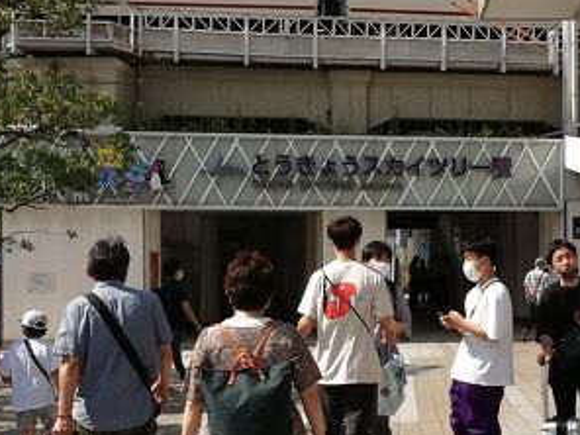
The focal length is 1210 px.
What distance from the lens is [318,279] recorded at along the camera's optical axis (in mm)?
7453

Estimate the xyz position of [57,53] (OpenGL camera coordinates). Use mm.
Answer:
(-5139, 3635, -28020)

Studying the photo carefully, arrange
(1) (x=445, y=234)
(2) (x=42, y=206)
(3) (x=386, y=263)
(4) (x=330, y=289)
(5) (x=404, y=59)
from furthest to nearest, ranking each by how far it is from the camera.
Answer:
(1) (x=445, y=234) → (5) (x=404, y=59) → (2) (x=42, y=206) → (3) (x=386, y=263) → (4) (x=330, y=289)

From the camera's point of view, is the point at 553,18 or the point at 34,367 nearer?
the point at 34,367

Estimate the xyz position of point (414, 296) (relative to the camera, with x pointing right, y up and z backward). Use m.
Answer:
(3.80, -2.42, -36.89)

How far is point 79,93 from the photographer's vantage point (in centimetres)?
1773

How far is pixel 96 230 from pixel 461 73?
9.55 m

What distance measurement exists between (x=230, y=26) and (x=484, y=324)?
20678mm

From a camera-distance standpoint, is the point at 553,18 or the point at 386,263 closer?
the point at 386,263

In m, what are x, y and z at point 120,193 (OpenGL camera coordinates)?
(-3.51, 0.50, -25.93)

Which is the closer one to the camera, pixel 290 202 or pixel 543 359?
pixel 543 359

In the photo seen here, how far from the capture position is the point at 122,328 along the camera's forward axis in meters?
5.86

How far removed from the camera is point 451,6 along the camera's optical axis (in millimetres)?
26511

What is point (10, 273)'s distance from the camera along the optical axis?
2619 centimetres

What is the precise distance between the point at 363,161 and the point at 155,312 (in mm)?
20310

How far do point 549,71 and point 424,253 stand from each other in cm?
1817

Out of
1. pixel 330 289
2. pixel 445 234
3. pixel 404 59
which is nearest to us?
pixel 330 289

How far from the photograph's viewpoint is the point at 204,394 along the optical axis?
4.90 metres

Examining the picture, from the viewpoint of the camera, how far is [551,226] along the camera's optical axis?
26782 mm

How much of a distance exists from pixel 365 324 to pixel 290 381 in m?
2.49

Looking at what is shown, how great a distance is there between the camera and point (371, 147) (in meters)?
26.3

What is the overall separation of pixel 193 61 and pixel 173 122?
1.62 metres

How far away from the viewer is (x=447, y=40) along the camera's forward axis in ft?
92.3
